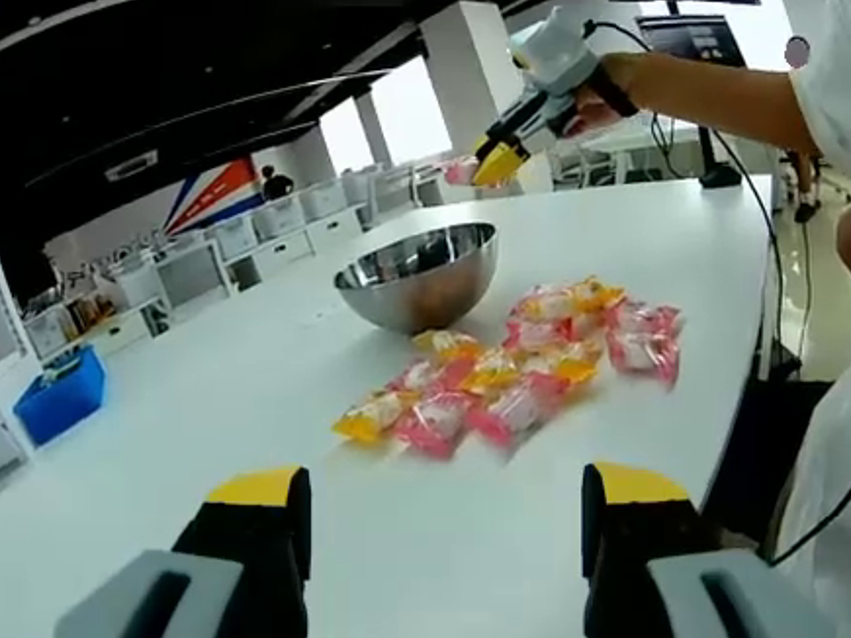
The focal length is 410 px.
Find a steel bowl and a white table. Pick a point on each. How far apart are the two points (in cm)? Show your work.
Steel bowl: pixel (417, 286), depth ≈ 39.1 cm
White table: pixel (388, 582), depth ≈ 17.5 cm
Gap across the image ≈ 15.4 cm
Depth gap = 39.1 − 17.5 = 21.6 cm
Total distance = √(gap across the image² + depth gap²) = √(15.4² + 21.6²) = 26.5 cm
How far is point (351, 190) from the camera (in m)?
2.87
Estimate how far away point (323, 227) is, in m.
2.67
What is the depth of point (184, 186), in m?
5.62
